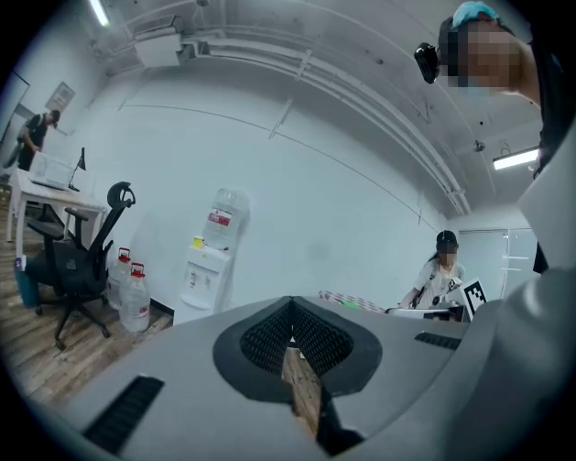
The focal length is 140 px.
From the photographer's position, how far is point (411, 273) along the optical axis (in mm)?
1653

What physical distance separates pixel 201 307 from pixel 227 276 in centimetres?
37.0

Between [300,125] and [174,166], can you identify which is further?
[300,125]

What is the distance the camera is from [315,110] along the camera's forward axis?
1.40 metres

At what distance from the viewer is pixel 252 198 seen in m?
1.23

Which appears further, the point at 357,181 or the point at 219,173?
the point at 357,181

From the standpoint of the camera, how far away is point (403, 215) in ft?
5.37

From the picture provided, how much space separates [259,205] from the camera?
1242 mm

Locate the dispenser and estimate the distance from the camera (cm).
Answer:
[205, 272], 88.2 cm

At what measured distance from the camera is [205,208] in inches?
44.94

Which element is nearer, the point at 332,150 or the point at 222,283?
the point at 222,283

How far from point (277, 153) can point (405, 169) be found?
204.7 cm

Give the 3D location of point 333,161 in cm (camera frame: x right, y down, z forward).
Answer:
(51.5, -77.7, 142.0)

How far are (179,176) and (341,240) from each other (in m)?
1.76

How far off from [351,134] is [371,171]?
1.854ft

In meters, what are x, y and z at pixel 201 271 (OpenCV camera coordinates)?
(-0.617, 0.296, 0.878)

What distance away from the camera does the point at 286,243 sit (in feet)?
4.19

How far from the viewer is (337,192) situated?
1.41 metres
